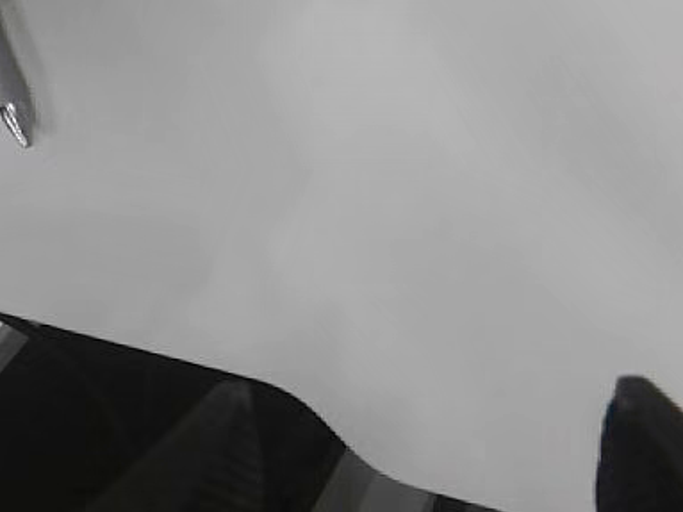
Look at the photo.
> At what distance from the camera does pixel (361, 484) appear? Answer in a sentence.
It's roughly 0.811m from the lens.
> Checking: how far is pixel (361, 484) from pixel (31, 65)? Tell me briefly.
Estimated: 0.571m.
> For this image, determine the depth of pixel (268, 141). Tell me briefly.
0.317m.
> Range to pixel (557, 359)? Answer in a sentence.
It's roughly 0.310m from the lens.
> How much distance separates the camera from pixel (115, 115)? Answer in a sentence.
It's roughly 0.327m from the lens.
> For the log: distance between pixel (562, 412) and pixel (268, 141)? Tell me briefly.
Estimated: 0.144m.
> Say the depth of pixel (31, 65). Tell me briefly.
About 0.329m from the camera.
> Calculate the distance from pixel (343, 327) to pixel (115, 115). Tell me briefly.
About 0.113m, straight-line.
